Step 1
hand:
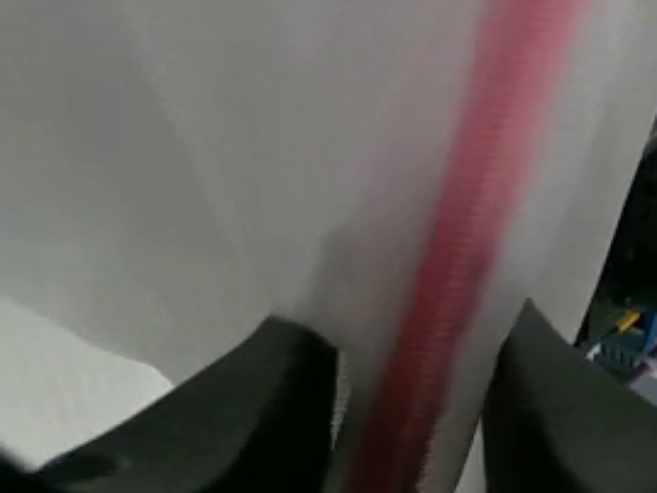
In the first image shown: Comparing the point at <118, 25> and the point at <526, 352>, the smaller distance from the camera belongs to the point at <526, 352>.
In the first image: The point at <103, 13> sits 0.191m from the camera.
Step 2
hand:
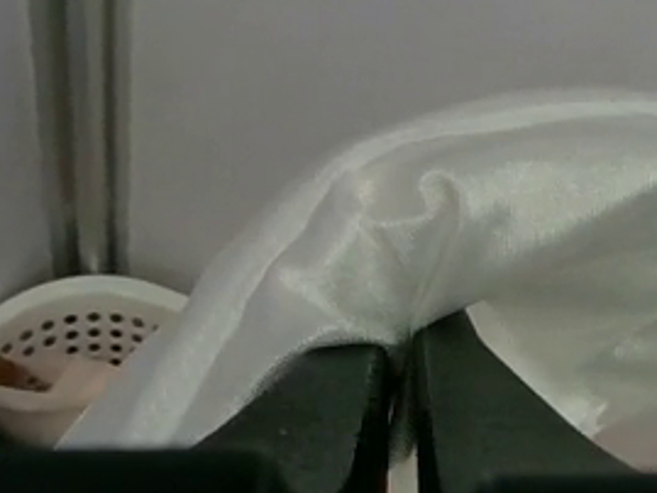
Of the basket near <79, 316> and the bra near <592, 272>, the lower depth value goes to the bra.
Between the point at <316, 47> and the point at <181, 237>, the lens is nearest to the point at <316, 47>.
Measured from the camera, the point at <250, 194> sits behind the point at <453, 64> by 0.113m.
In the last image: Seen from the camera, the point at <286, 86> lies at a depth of 0.386m.
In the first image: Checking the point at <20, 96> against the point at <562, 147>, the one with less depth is the point at <562, 147>.
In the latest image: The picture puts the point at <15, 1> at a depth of 0.390m.
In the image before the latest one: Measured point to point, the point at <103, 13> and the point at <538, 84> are 0.117m apart.
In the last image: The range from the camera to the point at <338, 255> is 0.113m.
